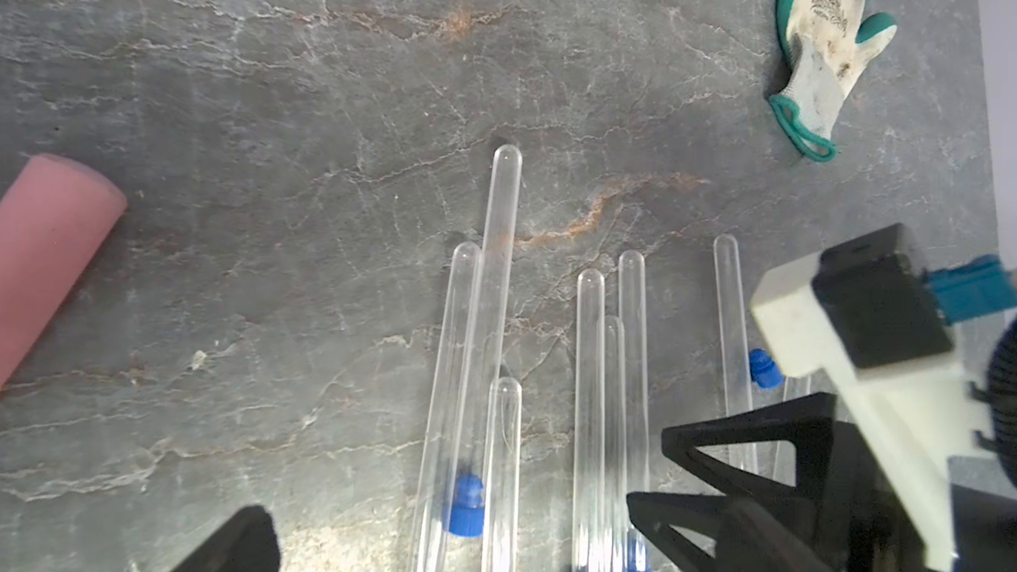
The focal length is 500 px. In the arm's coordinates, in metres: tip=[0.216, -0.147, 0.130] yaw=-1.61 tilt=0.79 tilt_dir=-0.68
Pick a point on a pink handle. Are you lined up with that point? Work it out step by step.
Pink handle: at (9, 282)
Spot straight below the gripper: (333, 432)
Offset right in the image: about -0.094 m
Offset up in the image: about 0.048 m
Image right, in the arm's axes = (cos(yaw), sin(yaw)) = (cos(-1.61), sin(-1.61)) = (-0.039, -0.999)
Image up, in the arm's axes = (-sin(yaw), cos(yaw)) = (0.999, -0.039)
Move = offset right * image right + offset up * image up = -0.094 * (-0.039, -0.999) + 0.048 * (0.999, -0.039) = (0.052, 0.092) m
New position = tip + move = (0.216, -0.147) + (0.052, 0.092) = (0.268, -0.055) m
Length of the move = sqrt(0.052^2 + 0.092^2) = 0.106 m
Lined up (within 0.02 m)? 0.106 >= 0.02, so no
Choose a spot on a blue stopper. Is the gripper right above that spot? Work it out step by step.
Blue stopper: at (468, 504)
Spot straight below the gripper: (333, 432)
Offset right in the image: about 0.053 m
Offset up in the image: about -0.031 m
Image right, in the arm's axes = (cos(yaw), sin(yaw)) = (cos(-1.61), sin(-1.61)) = (-0.039, -0.999)
Image up, in the arm's axes = (-sin(yaw), cos(yaw)) = (0.999, -0.039)
Move = offset right * image right + offset up * image up = 0.053 * (-0.039, -0.999) + (-0.031) * (0.999, -0.039) = (-0.033, -0.052) m
New position = tip + move = (0.216, -0.147) + (-0.033, -0.052) = (0.183, -0.199) m
Length of the move = sqrt((-0.033)^2 + (-0.052)^2) = 0.062 m
Lined up (within 0.02 m)? 0.062 >= 0.02, so no
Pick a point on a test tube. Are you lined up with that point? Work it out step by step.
Test tube: at (492, 288)
Spot straight below the gripper: (333, 432)
Offset right in the image: about 0.069 m
Offset up in the image: about 0.054 m
Image right, in the arm's axes = (cos(yaw), sin(yaw)) = (cos(-1.61), sin(-1.61)) = (-0.039, -0.999)
Image up, in the arm's axes = (-sin(yaw), cos(yaw)) = (0.999, -0.039)
Move = offset right * image right + offset up * image up = 0.069 * (-0.039, -0.999) + 0.054 * (0.999, -0.039) = (0.051, -0.071) m
New position = tip + move = (0.216, -0.147) + (0.051, -0.071) = (0.267, -0.218) m
Length of the move = sqrt(0.051^2 + (-0.071)^2) = 0.087 m
Lined up (within 0.02 m)? 0.087 >= 0.02, so no
